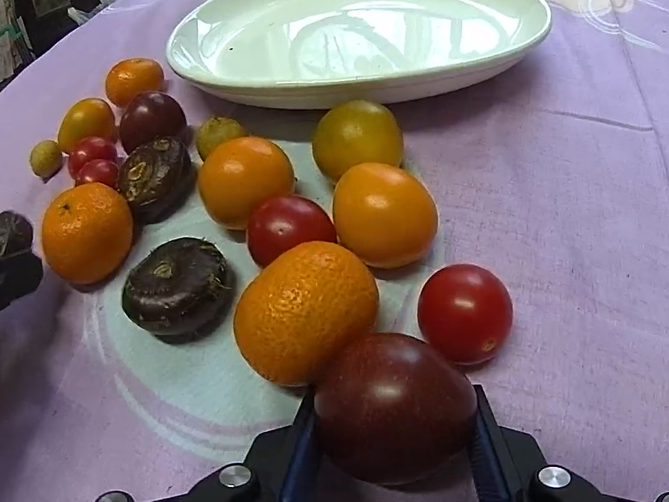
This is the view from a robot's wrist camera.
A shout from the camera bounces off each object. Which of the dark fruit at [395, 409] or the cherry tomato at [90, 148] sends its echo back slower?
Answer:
the cherry tomato
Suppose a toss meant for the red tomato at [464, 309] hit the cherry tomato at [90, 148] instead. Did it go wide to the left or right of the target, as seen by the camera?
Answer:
left
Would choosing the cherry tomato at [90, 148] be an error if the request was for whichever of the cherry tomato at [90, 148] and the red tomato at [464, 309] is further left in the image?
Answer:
no
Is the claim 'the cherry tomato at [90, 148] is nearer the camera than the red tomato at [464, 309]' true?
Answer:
no
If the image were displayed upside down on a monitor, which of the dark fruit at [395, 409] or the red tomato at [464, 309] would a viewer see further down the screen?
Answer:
the red tomato
